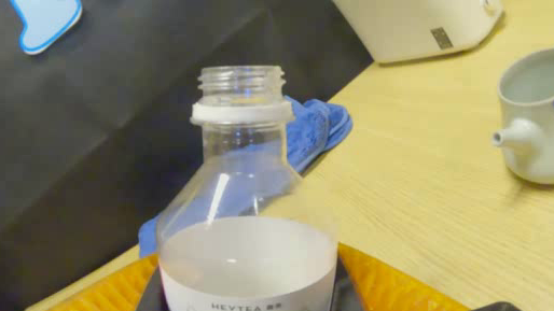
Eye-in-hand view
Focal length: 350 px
Q: Is pixel x=384, y=15 less than 320 mm away from where the picture was taken? Reply YES or NO.
A: NO
Q: Please report the distance between the lens and pixel x=351, y=115. [millimetres] Just the number.
A: 492
Q: Camera-to-pixel x=205, y=245 range (millimetres)? Just the number.
A: 94
Q: how far away is pixel x=188, y=215 from the camera in this shot
[millimetres] Just the number.
A: 100
Q: Please report the distance between the lens and pixel x=27, y=27. [millimetres] Just the number.
A: 389
Q: What is the distance between the camera and pixel x=330, y=13 (millimetres)? Just the number.
A: 534
Q: how far is it pixel x=205, y=245 to pixel x=330, y=13
[millimetres] Just the number.
A: 545
